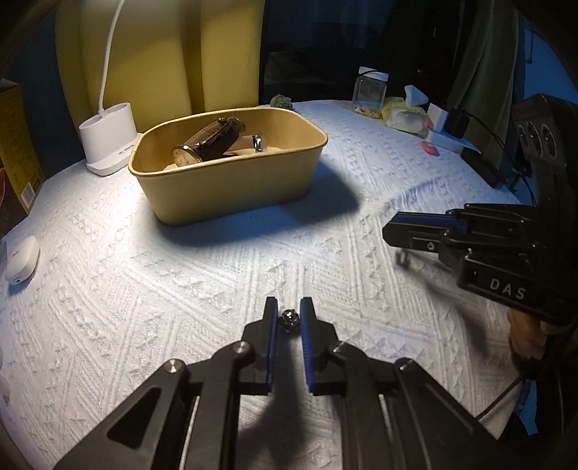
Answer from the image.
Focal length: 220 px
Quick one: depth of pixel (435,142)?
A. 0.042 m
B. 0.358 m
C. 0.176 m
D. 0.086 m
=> B.
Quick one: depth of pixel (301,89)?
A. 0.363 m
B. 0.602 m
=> B.
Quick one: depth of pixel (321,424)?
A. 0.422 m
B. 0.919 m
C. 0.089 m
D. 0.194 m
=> C.
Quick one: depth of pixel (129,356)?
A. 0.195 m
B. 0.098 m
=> B.
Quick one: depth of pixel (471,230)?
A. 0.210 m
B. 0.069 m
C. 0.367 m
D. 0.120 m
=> D.
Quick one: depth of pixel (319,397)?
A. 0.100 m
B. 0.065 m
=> A.
